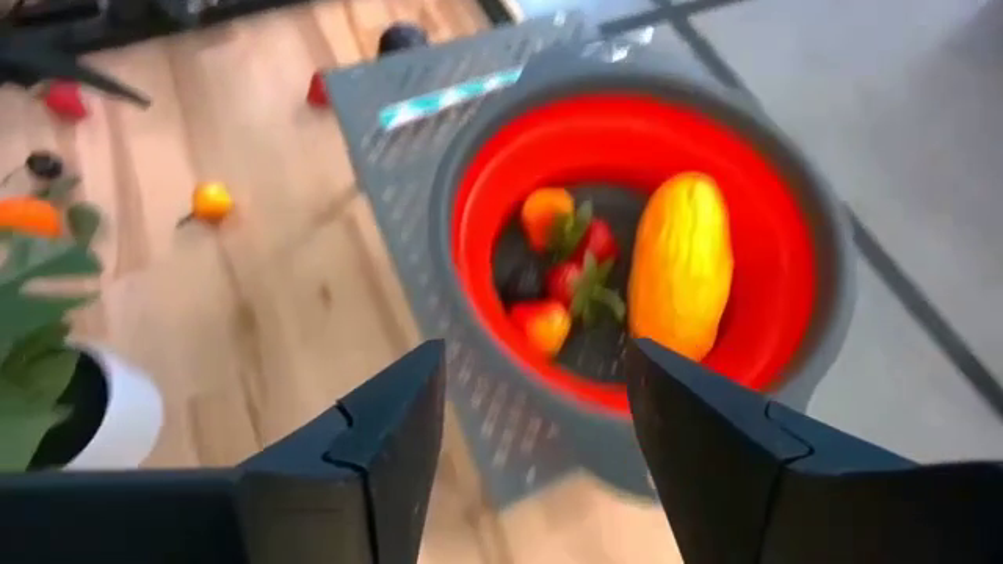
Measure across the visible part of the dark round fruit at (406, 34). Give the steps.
True size ≈ 4.6 cm
Edge pixels: (379, 41), (423, 30)
Size in the image = sqrt((423 - 379)^2 + (41 - 30)^2) = 45 px
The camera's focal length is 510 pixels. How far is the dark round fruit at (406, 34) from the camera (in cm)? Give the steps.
Depth = focal length * true size / size in the image = 510 * 4.6 / 45 = 52.1 cm
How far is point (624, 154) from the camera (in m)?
0.31
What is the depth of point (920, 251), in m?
1.52
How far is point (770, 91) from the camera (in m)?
1.77
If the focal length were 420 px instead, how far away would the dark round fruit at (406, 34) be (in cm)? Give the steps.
Depth = focal length * true size / size in the image = 420 * 4.6 / 45 = 42.9 cm
